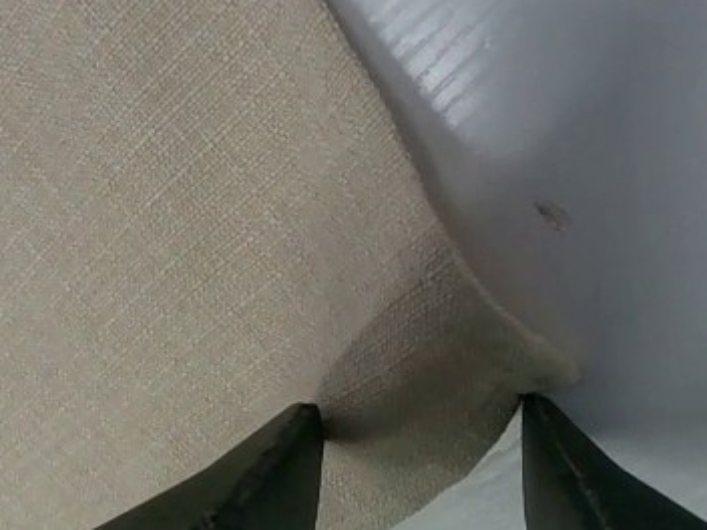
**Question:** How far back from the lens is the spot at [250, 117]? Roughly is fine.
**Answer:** 0.14 meters.

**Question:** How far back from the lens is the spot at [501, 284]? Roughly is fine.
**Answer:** 0.14 meters.

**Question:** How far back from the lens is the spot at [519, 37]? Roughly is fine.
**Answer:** 0.12 meters.

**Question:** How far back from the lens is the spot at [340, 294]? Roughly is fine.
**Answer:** 0.15 meters.

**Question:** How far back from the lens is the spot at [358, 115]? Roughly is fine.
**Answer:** 0.14 meters.

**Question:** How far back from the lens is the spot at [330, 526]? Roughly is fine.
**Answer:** 0.17 meters.

